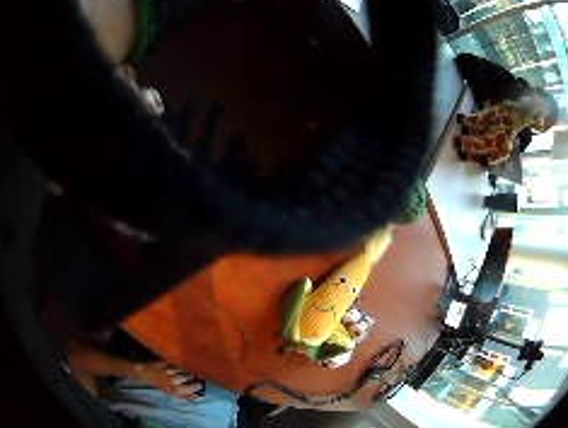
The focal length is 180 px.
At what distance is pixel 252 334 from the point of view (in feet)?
0.91

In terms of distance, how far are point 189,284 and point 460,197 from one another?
2.387ft

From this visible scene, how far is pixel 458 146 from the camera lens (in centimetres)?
39.4

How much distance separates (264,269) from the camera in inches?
10.58

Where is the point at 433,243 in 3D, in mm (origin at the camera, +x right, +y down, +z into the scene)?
(407, 96, 404)

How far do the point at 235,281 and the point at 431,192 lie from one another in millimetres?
463

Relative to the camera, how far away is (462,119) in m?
0.37

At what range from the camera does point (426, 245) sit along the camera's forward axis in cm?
39.3

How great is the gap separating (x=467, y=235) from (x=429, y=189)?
0.37 m

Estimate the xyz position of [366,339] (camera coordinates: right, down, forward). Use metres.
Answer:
(0.183, 0.310, 0.365)

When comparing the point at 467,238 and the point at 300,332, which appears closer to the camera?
the point at 300,332

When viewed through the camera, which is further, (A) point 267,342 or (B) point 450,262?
(B) point 450,262

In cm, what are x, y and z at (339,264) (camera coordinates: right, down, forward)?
(9.4, 9.1, 30.7)

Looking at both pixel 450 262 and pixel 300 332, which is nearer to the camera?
pixel 300 332

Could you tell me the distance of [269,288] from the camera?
0.27 meters

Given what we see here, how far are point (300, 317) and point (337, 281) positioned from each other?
0.08 metres

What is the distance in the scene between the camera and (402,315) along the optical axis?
15.67 inches

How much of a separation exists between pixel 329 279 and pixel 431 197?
0.33 metres

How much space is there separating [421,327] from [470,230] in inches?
15.55

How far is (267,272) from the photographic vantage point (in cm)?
27.0

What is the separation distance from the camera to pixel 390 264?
35.2 centimetres
